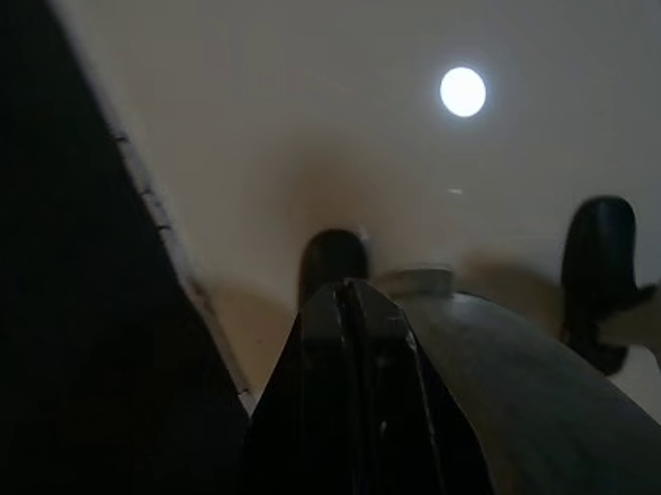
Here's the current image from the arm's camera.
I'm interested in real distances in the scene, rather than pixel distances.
distance from the spot at pixel x=605, y=321 to the spot at pixel x=306, y=187?

About 30.5 cm.

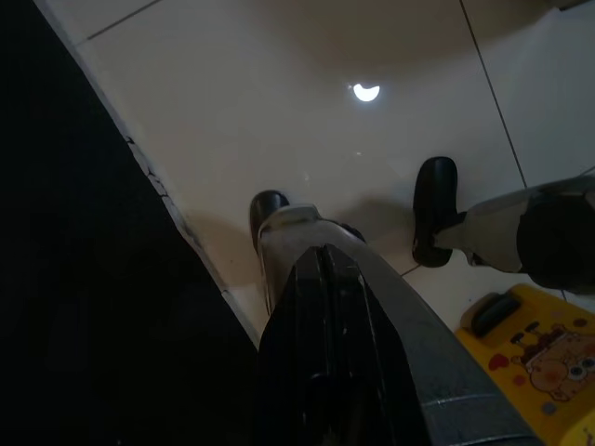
distance from the spot at pixel x=367, y=172 to the spot at pixel x=204, y=151?

About 25.9 cm.

